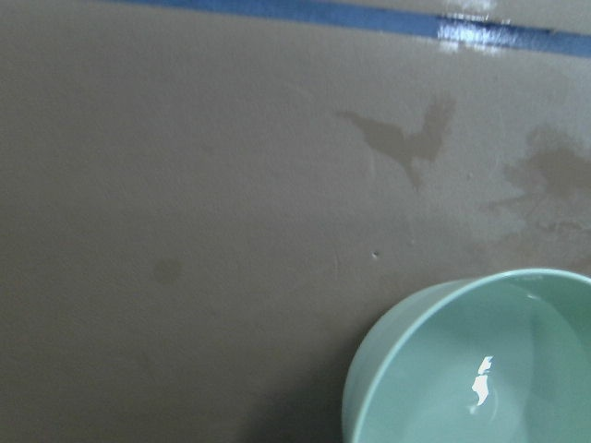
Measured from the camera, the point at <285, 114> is 17 centimetres away.
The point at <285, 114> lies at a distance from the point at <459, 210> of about 8 centimetres.
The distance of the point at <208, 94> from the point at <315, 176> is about 5 centimetres.
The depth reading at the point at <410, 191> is 18 centimetres.
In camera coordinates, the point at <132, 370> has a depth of 16 centimetres.
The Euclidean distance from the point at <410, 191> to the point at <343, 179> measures 3 centimetres.
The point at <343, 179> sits 17 centimetres from the camera.
